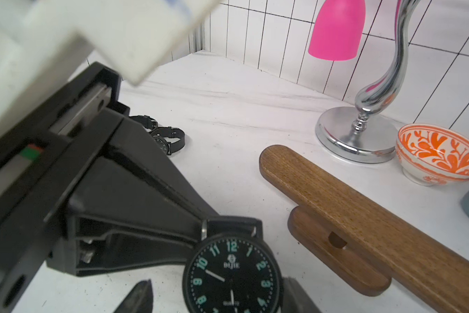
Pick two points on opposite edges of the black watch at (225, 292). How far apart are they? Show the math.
Real size ≈ 3.6 cm
Edge pixels: (183, 292), (281, 292)
Size in pixels = 281 - 183 = 98 px
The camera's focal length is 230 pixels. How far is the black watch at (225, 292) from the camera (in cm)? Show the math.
Depth = focal length · real size / size in pixels = 230 · 3.6 / 98 = 8.4 cm
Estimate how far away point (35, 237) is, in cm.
6.7
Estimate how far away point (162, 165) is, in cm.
10.6
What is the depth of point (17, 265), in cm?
6.2
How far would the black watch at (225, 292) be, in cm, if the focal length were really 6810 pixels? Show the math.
Depth = focal length · real size / size in pixels = 6810 · 3.6 / 98 = 250.2 cm
